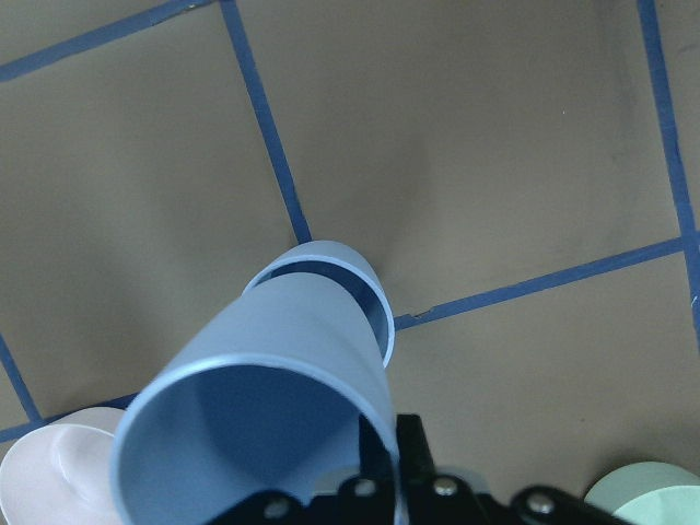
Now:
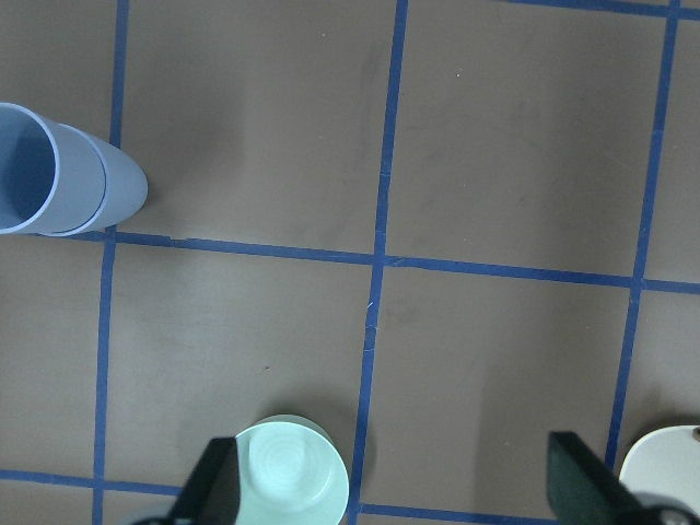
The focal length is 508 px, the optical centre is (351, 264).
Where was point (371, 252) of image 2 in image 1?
[676, 234]
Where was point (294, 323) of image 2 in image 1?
[601, 357]
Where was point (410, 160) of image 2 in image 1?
[698, 94]
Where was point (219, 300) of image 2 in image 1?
[497, 364]
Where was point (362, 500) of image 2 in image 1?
out of view
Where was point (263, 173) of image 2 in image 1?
[502, 190]
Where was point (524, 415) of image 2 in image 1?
out of view
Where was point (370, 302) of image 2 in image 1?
[693, 297]
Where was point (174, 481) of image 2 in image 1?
out of view
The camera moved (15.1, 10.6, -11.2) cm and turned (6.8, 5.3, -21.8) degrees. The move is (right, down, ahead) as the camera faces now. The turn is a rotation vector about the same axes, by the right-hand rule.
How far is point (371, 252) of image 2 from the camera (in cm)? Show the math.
In image 1: (676, 234)
Lens distortion: small
Without the rotation = (676, 234) rotated by (-6.8, -5.3, 21.8) degrees = (596, 403)
Disparity in x = 596 - 371 = 225 px
Pixels from centre = 596 - 351 = 245 px
Depth = (focal length × move right - pixels from centre × move ahead) / disparity = (508 × 15.1 - 245 × (-11.2)) / 225 = (7670.8 - (-2744)) / 225 = 10414.8 / 225 = 46.3 cm
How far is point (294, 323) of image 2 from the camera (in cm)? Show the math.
In image 1: (601, 357)
Lens distortion: small
Without the rotation = (601, 357) rotated by (-6.8, -5.3, 21.8) degrees = (492, 494)
Disparity in x = 492 - 294 = 198 px
Pixels from centre = 492 - 351 = 141 px
Depth = (focal length × move right - pixels from centre × move ahead) / disparity = (508 × 15.1 - 141 × (-11.2)) / 198 = (7670.8 - (-1579.2)) / 198 = 9250 / 198 = 46.7 cm
